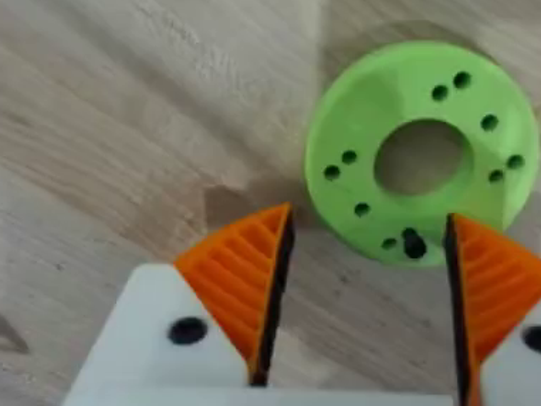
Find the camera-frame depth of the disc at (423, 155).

20.2 centimeters

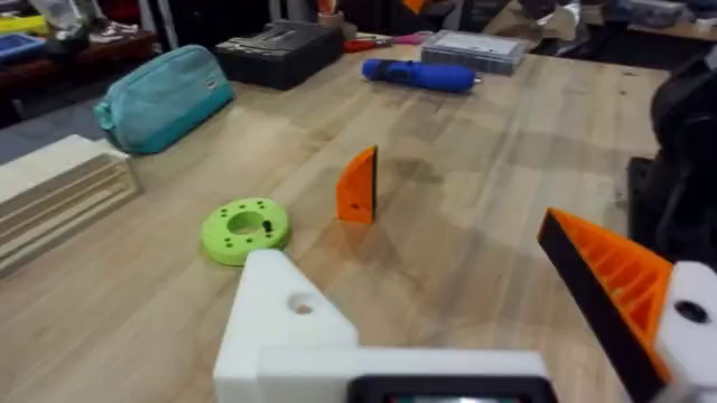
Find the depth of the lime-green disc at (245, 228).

43.7 centimeters

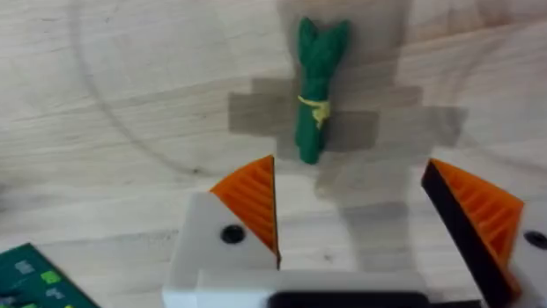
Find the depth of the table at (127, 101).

26.2 centimeters

